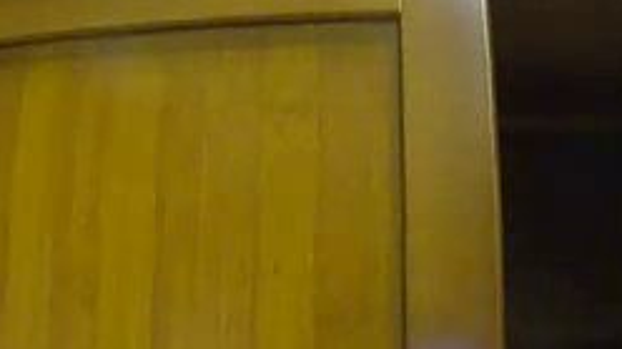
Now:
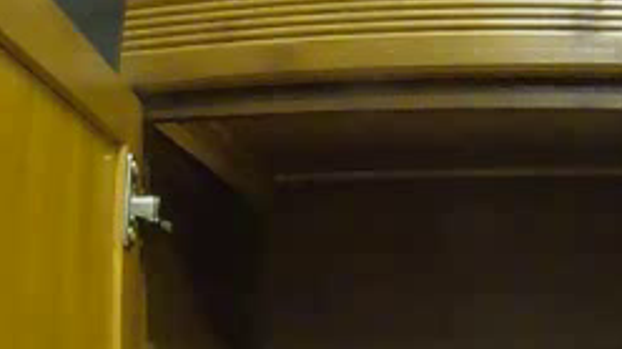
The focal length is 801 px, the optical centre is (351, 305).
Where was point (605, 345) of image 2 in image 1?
[526, 333]
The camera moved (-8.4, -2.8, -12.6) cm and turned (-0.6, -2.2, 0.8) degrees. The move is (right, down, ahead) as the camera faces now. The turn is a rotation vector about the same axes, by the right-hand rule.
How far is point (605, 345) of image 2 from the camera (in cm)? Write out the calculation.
Match in image 1: (526, 333)
Lens distortion: too large to triangulate
Estimated depth: about 76.4 cm
